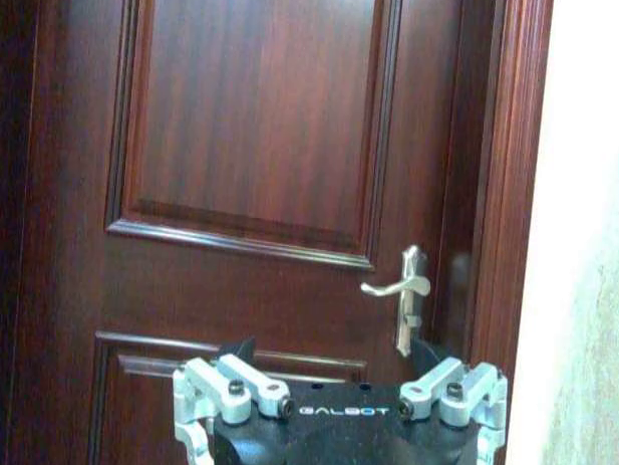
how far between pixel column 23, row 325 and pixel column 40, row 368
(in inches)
2.2
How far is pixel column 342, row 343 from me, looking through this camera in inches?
22.7
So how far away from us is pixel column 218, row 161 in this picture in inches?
21.6
